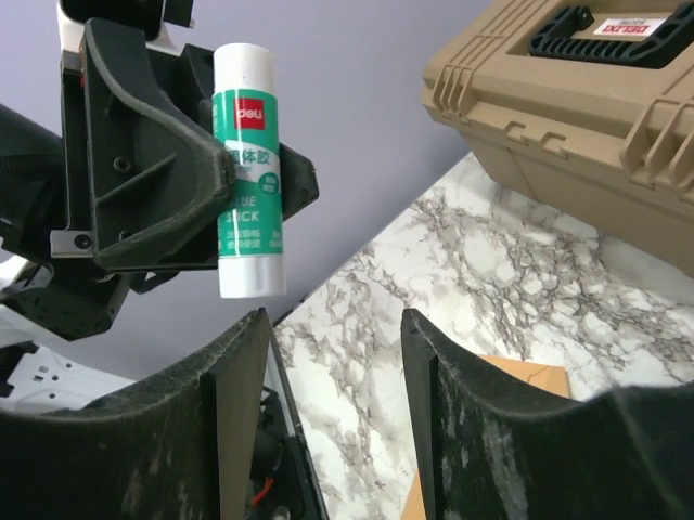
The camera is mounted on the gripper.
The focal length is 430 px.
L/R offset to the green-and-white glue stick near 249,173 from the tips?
left 22 mm
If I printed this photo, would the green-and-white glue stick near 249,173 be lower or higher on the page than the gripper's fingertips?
higher
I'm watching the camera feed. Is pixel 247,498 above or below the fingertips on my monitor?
below
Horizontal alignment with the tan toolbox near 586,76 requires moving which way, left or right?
right
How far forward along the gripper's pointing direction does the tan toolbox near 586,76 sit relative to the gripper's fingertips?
approx. 245 mm
